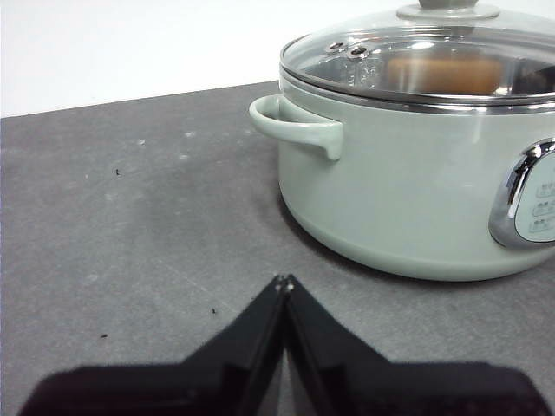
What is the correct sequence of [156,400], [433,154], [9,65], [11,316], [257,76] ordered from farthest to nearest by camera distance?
[257,76] → [9,65] → [11,316] → [433,154] → [156,400]

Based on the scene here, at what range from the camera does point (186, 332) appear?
0.260 meters

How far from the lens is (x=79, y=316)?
10.83 inches

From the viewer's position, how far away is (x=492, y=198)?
0.222m

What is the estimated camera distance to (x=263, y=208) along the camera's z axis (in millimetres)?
380

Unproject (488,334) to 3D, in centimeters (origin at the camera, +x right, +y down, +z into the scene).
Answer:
(12.8, 7.9, 24.8)

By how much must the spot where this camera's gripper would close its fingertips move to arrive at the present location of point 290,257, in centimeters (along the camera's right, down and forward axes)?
(0.6, 1.3, 18.5)

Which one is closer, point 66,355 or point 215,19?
point 66,355

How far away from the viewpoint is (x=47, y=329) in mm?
267

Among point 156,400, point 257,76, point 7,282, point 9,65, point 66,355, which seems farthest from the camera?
point 257,76

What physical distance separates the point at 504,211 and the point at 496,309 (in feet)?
0.257

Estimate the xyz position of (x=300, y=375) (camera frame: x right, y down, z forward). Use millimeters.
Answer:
(4, 40, 95)

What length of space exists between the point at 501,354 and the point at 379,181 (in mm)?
126

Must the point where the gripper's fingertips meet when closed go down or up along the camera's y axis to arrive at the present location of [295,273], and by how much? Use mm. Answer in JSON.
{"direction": "down", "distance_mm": 23}

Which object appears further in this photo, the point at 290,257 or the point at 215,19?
the point at 215,19

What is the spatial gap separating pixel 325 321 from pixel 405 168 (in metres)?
0.150

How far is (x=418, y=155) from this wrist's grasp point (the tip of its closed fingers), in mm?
128

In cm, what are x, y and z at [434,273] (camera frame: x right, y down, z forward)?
(9.9, 4.3, 25.9)

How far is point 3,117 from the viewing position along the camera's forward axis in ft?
2.097

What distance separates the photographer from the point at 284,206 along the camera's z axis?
37.9 centimetres

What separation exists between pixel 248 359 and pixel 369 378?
32 millimetres

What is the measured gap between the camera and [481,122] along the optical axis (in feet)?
0.665

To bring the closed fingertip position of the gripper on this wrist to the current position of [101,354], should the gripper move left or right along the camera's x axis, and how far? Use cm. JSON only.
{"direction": "left", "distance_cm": 11.4}

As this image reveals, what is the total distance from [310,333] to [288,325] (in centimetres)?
1.9

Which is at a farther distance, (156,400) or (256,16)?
(256,16)

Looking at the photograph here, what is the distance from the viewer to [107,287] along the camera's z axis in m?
0.298

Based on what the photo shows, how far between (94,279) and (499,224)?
0.935ft
